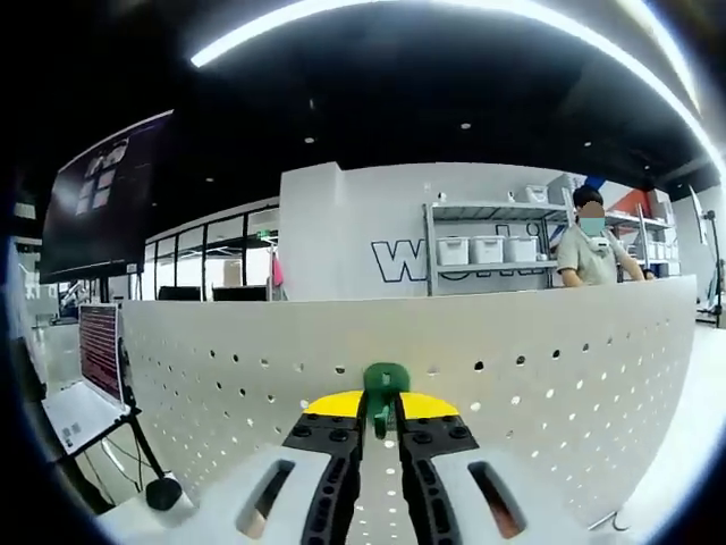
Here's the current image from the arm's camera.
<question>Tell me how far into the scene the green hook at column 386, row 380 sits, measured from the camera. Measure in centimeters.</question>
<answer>Looks like 11.9 cm.</answer>
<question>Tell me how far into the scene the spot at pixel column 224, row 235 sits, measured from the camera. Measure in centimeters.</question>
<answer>Looks like 346.0 cm.</answer>
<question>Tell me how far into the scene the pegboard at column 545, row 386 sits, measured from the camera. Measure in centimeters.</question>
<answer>Looks like 10.7 cm.</answer>
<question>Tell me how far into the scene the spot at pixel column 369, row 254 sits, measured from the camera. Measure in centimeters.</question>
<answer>Looks like 268.2 cm.</answer>
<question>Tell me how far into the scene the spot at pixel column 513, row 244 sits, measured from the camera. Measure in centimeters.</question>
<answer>Looks like 194.4 cm.</answer>
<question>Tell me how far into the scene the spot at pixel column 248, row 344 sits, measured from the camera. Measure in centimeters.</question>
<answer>Looks like 13.4 cm.</answer>
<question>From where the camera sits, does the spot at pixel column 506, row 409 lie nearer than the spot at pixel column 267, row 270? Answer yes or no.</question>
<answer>Yes.</answer>
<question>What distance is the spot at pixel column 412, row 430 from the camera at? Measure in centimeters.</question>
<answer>It's 7.5 cm away.</answer>
